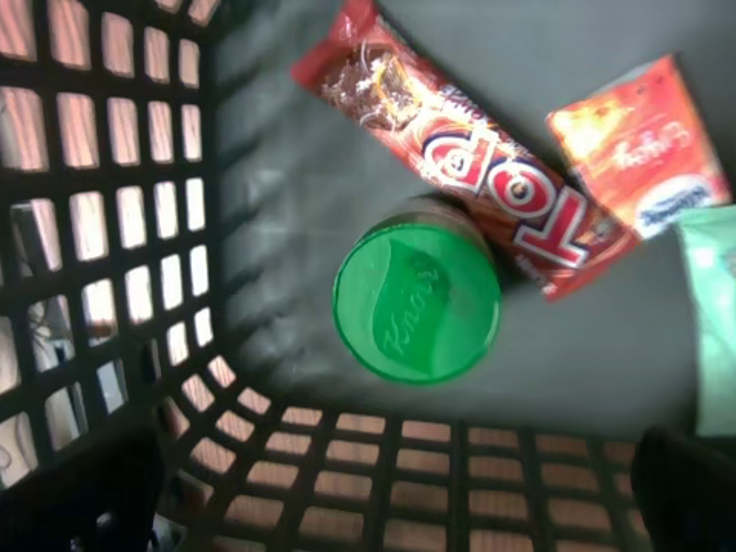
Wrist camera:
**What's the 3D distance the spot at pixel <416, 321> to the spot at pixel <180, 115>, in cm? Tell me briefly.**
It comes to 16.1 cm.

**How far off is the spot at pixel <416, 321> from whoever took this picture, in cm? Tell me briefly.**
About 15.8 cm.

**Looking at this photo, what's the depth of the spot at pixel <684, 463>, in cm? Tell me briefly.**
Its depth is about 7.6 cm.

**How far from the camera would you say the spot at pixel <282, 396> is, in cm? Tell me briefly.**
I'd say 30.0 cm.

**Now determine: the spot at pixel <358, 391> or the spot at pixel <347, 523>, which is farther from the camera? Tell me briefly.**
The spot at pixel <358, 391>, it's more distant.

